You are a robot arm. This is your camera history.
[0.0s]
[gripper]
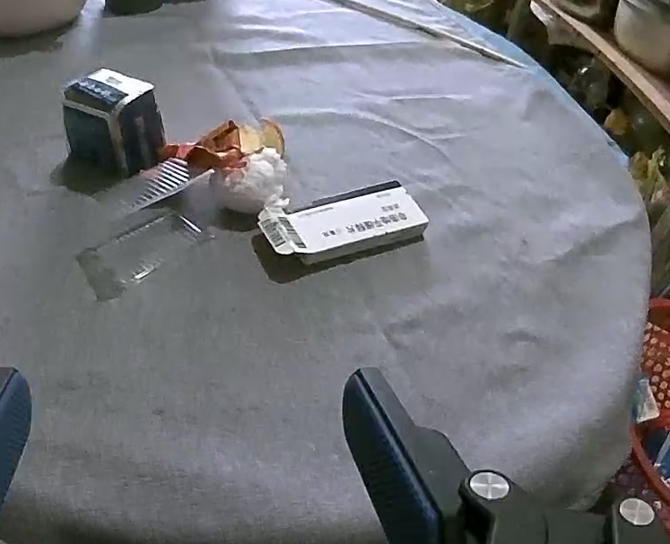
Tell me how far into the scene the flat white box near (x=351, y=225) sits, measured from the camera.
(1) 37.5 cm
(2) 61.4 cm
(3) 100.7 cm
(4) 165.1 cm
1

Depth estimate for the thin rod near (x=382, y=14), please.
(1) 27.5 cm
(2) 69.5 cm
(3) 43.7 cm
2

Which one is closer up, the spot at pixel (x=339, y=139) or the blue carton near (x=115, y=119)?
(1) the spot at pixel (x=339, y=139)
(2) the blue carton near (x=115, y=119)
2

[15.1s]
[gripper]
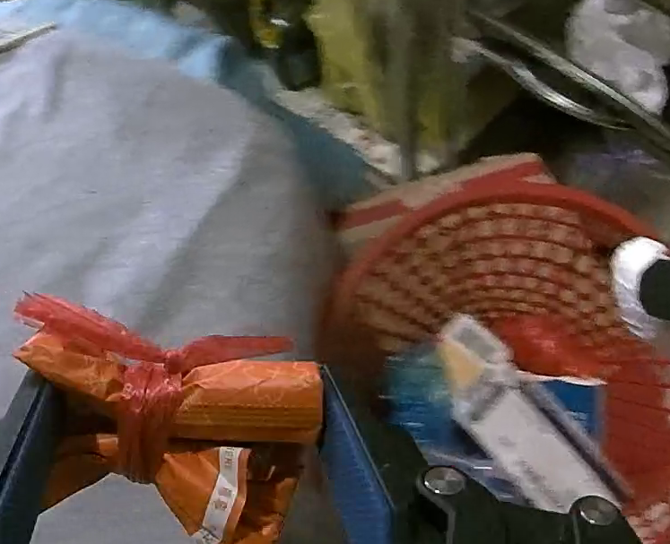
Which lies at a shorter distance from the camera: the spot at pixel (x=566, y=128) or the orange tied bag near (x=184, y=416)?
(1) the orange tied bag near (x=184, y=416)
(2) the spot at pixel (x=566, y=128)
1

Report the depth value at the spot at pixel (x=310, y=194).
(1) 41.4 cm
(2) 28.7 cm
2

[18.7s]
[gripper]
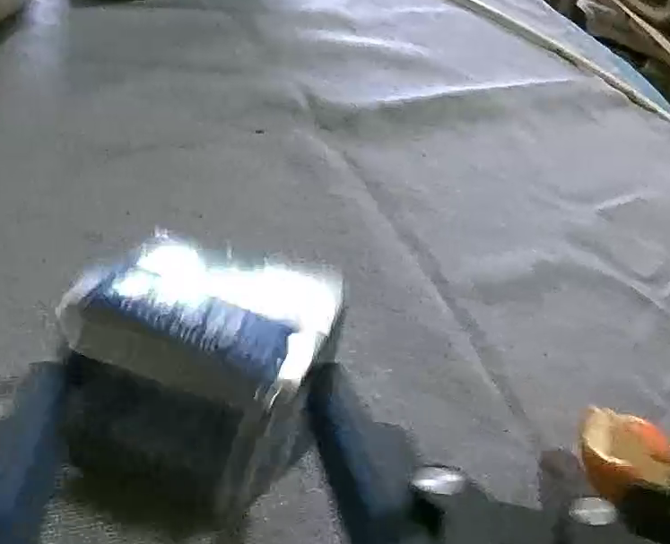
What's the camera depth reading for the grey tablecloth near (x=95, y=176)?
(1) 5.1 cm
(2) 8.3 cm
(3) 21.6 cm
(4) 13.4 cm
3

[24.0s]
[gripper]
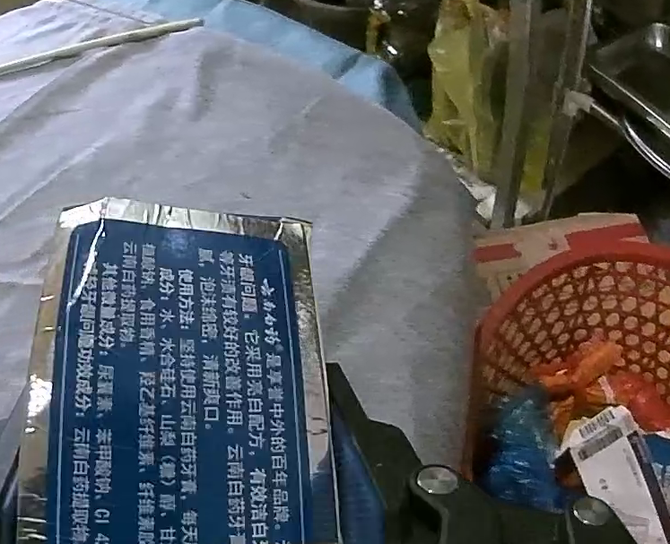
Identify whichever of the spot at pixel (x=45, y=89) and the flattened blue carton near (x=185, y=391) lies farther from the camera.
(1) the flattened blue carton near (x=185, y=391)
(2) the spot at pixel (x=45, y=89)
2

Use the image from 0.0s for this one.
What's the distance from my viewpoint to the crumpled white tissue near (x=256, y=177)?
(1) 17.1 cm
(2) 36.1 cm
2

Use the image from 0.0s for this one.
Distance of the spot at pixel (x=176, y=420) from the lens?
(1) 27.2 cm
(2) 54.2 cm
1

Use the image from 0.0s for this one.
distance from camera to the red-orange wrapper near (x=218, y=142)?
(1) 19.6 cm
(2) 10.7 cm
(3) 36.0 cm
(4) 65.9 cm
3

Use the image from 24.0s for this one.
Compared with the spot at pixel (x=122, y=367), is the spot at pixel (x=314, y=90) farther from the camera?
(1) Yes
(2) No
1

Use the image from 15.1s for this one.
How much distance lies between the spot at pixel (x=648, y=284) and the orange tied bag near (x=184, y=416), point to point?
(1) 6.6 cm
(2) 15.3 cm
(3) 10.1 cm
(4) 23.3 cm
2

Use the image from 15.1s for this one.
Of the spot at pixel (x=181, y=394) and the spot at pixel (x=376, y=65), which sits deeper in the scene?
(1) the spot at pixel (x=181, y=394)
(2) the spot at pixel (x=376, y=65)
2

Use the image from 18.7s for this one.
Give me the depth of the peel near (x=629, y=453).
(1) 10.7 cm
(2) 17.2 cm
2

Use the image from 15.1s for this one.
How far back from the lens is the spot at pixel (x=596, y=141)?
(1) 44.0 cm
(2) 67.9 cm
2

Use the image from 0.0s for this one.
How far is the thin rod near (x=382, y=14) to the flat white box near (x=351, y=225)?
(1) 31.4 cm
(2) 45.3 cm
2

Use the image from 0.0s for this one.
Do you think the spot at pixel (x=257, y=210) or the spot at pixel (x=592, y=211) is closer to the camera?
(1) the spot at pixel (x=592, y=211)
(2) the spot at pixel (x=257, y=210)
2

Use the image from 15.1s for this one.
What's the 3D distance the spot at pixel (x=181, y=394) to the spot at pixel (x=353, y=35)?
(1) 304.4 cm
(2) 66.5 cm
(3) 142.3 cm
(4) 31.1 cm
2

